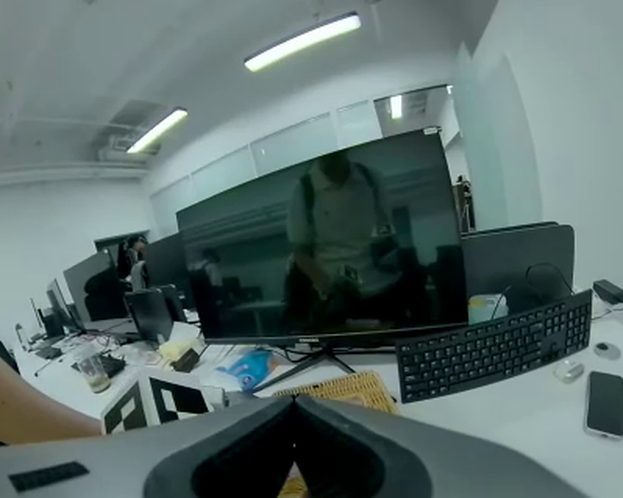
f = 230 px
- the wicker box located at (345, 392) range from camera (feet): 1.0
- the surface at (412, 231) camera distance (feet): 1.3
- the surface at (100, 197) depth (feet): 10.1
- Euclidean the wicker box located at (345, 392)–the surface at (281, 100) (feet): 10.4
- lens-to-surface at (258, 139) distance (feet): 9.5
